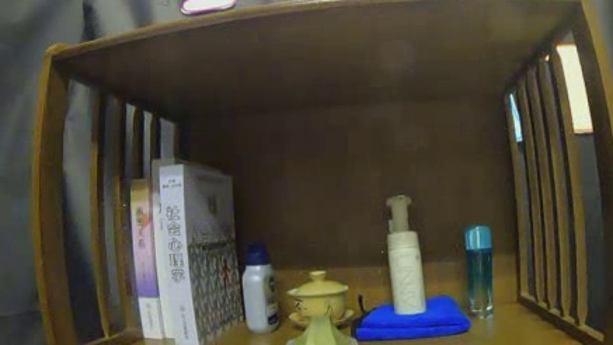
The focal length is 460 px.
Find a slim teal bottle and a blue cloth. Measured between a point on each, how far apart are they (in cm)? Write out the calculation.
Slim teal bottle: at (476, 232), depth ≈ 58.6 cm
Blue cloth: at (438, 323), depth ≈ 52.0 cm
Difference across the image ≈ 13.3 cm
Depth difference = 58.6 − 52.0 = 6.6 cm
Total distance = √(difference across the image² + depth difference²) = √(13.3² + 6.6²) = 14.8 cm
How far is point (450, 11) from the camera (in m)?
0.383
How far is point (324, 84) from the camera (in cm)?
58.6
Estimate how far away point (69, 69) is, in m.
0.410
